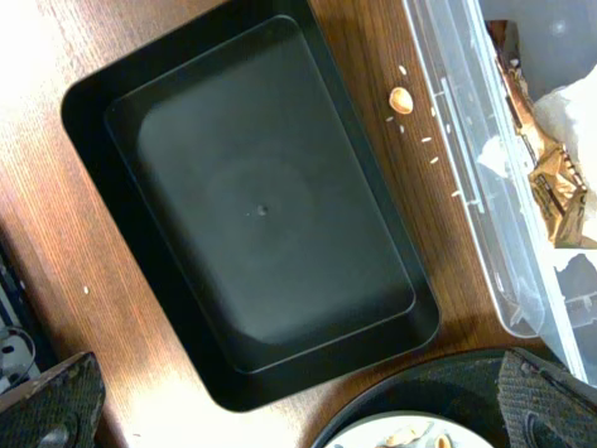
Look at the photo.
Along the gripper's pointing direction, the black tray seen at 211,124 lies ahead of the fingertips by ten inches.
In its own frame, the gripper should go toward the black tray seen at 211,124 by three inches to the left and zero inches up.
